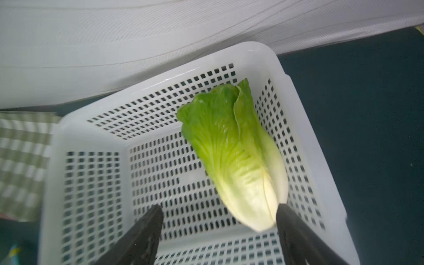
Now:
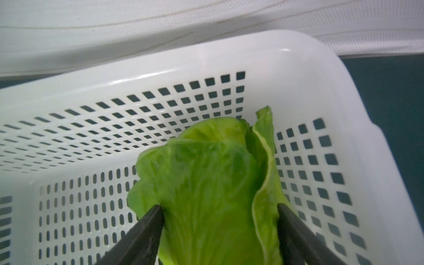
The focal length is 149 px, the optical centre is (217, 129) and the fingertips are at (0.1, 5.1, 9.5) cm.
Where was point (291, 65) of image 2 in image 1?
[254, 57]
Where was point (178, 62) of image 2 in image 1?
[202, 63]
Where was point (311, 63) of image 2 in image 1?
[261, 54]
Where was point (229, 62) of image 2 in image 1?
[225, 59]
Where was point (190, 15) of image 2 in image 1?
[206, 41]
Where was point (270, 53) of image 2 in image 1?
[243, 52]
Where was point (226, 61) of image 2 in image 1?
[223, 59]
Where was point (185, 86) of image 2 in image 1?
[205, 75]
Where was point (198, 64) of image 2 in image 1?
[210, 63]
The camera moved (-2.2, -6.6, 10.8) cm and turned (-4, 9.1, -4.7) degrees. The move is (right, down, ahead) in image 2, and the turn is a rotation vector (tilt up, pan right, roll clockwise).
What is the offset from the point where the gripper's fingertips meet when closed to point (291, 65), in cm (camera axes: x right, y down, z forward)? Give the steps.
In image 1: (254, 57)
Lens distortion: small
With the camera's turn undone = (254, 57) rotated by (4, -9.1, 4.7) degrees = (237, 48)
Shift in x = 237 - 291 = -54 px
Pixels from centre = 237 - 217 = 20 px
Depth = (focal length * move right - pixels from centre * move ahead) / shift = (149 * (-2.2) - 20 * 10.8) / (-54) = (-327.8 - 216) / (-54) = -543.8 / (-54) = 10.1 cm
Right of the camera ≈ 5.0 cm
Down from the camera ≈ -4.0 cm
Offset = (right, down, depth) - fingertips = (5.0, -4.0, 10.1) - (0.1, 5.1, 9.5) = (4.9, -9.1, 0.6) cm
Between the fingers? no
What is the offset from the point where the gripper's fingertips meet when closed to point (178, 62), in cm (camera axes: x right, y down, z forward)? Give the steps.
In image 1: (202, 63)
Lens distortion: small, but non-square pixels can throw off triangulation
Depth ≈ 9.2 cm
Right of the camera ≈ -2.4 cm
Down from the camera ≈ -3.8 cm
Offset = (right, down, depth) - fingertips = (-2.4, -3.8, 9.2) - (0.1, 5.1, 9.5) = (-2.5, -8.9, -0.3) cm
Between the fingers? no
